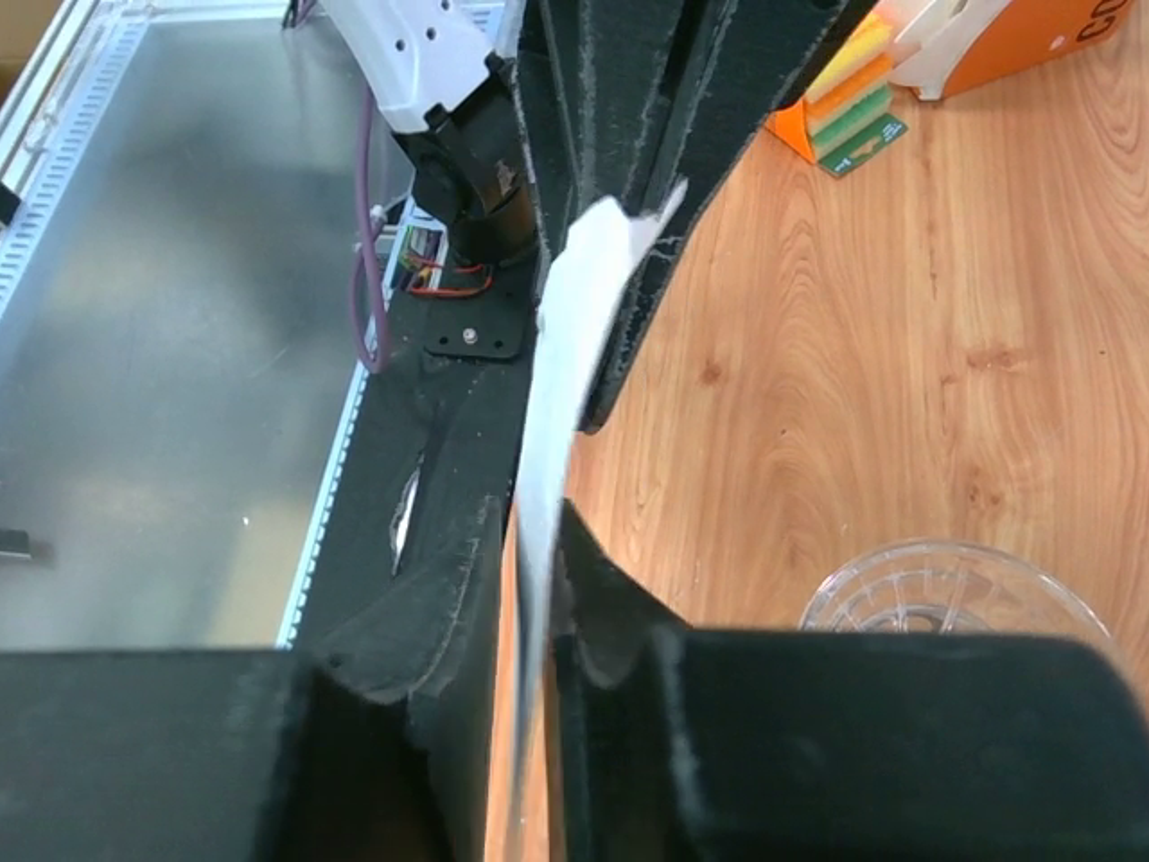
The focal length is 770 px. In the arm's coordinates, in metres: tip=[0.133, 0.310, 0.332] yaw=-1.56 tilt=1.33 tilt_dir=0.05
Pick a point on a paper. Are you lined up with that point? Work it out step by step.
Paper: pixel (609, 243)
Spot straight below the gripper: (597, 701)
Gap right in the image ≈ 0.026 m
Gap up in the image ≈ 0.027 m
Image right, in the arm's axes = (cos(yaw), sin(yaw)) = (cos(-1.56), sin(-1.56)) = (0.011, -1.000)
Image up, in the arm's axes = (-sin(yaw), cos(yaw)) = (1.000, 0.011)
Move = gap right × image right + gap up × image up = 0.026 × (0.011, -1.000) + 0.027 × (1.000, 0.011) = (0.027, -0.026) m
New position = tip + move = (0.133, 0.310) + (0.027, -0.026) = (0.160, 0.284) m
Length of the move = √(0.027² + (-0.026)²) = 0.037 m
Lined up (within 0.02 m)? 0.037 ≥ 0.02, so no
